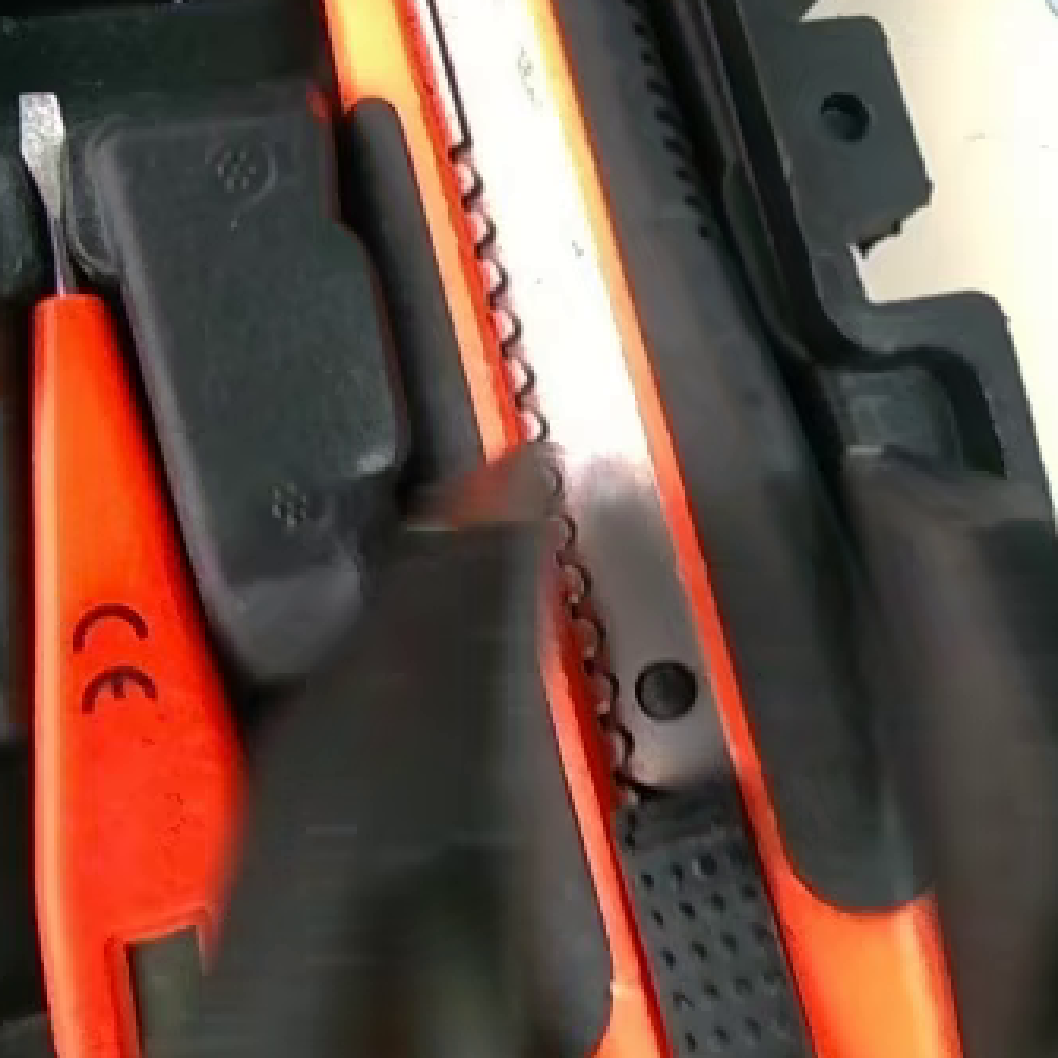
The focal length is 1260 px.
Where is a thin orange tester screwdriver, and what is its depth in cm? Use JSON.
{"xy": [108, 645], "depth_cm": 9.7}
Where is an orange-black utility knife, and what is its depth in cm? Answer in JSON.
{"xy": [674, 456], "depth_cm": 10.7}
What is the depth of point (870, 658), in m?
0.105
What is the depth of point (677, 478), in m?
0.107
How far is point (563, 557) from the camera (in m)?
0.112
